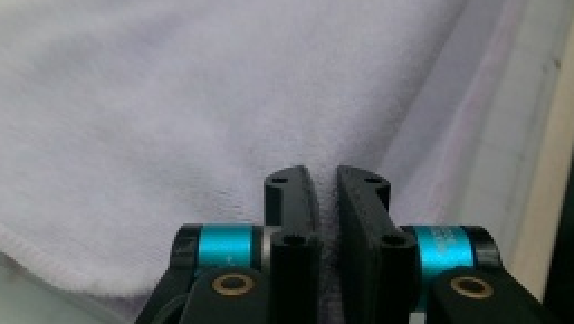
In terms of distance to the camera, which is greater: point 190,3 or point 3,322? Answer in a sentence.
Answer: Of point 190,3 and point 3,322, the more distant from the viewpoint is point 190,3.
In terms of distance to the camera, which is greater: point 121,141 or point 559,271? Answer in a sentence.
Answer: Of point 121,141 and point 559,271, the more distant from the viewpoint is point 559,271.
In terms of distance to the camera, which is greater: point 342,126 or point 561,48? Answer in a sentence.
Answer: Of point 342,126 and point 561,48, the more distant from the viewpoint is point 561,48.
